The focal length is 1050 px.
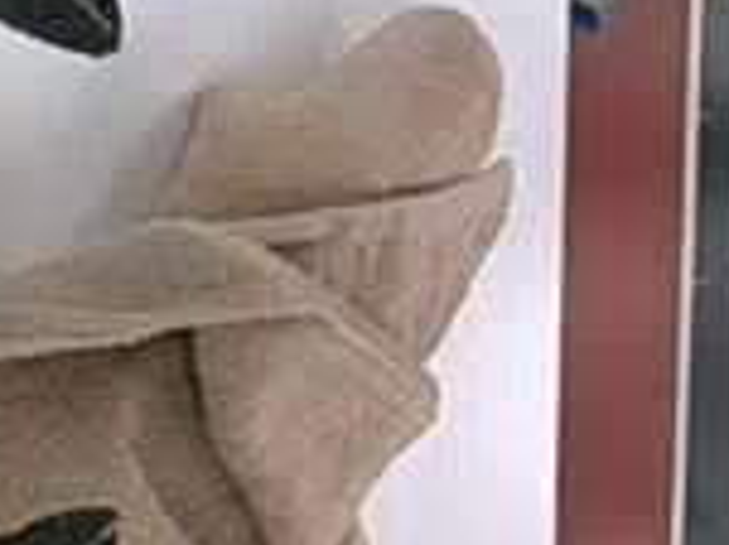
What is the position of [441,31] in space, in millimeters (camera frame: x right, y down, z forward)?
(31, -93, 403)

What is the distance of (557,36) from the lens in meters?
0.582

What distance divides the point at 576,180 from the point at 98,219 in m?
2.162

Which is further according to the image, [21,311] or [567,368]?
[567,368]

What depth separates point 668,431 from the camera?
306.8 centimetres

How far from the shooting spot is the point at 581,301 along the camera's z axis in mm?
2488

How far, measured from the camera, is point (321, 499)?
1.315 ft

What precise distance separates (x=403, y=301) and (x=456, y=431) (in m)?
0.139

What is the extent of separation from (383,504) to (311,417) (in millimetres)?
114

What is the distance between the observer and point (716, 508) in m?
3.530

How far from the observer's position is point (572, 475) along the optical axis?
250.6 cm

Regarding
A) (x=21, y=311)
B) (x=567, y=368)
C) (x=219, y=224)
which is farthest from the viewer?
(x=567, y=368)

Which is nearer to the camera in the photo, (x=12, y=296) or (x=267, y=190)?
(x=12, y=296)

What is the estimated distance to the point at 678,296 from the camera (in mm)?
3035

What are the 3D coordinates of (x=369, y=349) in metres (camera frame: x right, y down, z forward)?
(0.003, 0.028, 0.387)

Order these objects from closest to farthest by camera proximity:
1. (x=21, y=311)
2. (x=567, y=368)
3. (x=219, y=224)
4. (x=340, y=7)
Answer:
(x=21, y=311)
(x=219, y=224)
(x=340, y=7)
(x=567, y=368)

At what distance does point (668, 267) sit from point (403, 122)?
2718mm

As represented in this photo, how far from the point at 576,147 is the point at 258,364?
2139mm

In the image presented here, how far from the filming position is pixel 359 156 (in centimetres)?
39.2

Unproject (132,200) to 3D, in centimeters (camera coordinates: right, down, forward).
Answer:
(-7.5, -2.4, 36.3)

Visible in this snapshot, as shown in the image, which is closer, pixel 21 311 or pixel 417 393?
pixel 21 311

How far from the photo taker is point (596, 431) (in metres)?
2.615

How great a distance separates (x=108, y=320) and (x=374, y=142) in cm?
12.8
